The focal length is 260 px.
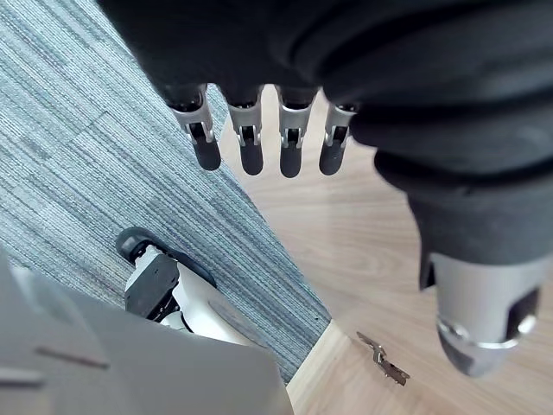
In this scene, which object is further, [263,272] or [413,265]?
[263,272]

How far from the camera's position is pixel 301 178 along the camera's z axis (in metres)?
0.251

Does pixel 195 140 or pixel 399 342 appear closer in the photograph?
pixel 195 140

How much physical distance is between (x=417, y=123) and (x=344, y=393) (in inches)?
23.33

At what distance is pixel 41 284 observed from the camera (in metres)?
0.078

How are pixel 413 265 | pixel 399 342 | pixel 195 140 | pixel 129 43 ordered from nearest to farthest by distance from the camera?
pixel 129 43, pixel 195 140, pixel 413 265, pixel 399 342

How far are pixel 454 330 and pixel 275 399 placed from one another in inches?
4.78

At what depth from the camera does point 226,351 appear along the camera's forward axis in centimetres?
13.4

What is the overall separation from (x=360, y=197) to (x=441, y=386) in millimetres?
267

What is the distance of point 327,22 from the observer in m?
0.043

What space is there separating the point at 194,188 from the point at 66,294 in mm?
427

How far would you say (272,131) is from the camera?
0.241 m

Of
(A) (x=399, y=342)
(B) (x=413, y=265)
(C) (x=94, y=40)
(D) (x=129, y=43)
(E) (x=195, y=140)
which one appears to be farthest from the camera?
(C) (x=94, y=40)

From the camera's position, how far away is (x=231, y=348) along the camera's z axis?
0.139 meters

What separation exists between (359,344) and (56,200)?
1.907 feet

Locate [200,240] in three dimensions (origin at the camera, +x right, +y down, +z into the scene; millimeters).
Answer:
(-157, 48, 491)

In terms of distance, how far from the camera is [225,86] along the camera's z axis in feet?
0.236

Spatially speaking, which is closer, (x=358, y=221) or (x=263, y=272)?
(x=358, y=221)

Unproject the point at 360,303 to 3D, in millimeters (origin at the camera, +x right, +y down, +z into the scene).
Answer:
(100, 117, 346)

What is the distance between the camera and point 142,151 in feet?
1.519

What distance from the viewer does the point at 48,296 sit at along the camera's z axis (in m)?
0.077

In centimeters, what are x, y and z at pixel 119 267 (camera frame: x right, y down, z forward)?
(-27.9, 8.8, 44.4)

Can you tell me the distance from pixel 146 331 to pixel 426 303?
0.206 meters
